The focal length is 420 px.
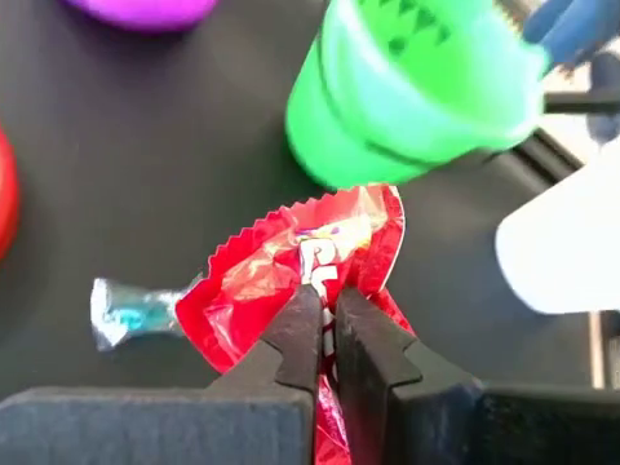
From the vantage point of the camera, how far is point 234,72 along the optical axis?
354mm

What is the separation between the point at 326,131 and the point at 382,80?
0.219 ft

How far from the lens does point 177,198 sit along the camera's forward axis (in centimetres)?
28.1

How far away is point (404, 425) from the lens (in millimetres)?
57

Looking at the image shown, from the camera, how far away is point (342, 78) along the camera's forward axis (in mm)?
250

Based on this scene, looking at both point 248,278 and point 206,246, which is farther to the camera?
point 206,246

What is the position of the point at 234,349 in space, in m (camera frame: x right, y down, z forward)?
(-0.021, 0.033, 0.115)

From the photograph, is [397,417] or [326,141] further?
[326,141]

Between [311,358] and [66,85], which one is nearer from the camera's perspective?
[311,358]

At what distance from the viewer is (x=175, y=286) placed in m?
0.255

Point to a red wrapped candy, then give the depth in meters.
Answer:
[305,264], 0.111 meters

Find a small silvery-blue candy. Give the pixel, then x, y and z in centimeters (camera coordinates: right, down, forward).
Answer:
[137,310], at (-9.9, 4.5, 23.4)

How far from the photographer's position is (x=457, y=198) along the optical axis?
44.3cm

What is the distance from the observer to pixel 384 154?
0.879ft

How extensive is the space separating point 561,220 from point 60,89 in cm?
41.8

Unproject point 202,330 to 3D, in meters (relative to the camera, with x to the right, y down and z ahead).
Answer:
(-0.032, 0.029, 0.122)

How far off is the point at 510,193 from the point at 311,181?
0.909ft

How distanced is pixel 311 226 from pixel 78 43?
27.2 centimetres

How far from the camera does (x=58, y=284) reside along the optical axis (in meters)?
0.223
